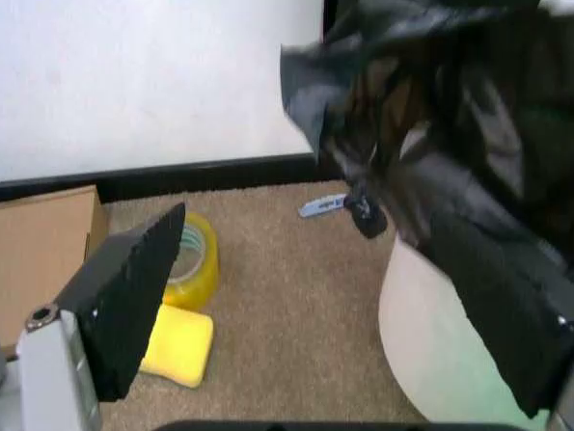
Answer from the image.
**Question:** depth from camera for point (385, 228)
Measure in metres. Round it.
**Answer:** 0.55 metres

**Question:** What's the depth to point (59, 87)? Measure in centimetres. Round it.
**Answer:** 43 centimetres

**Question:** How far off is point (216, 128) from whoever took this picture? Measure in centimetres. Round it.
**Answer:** 52 centimetres

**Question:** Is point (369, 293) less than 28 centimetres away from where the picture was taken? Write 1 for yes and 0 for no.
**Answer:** 0

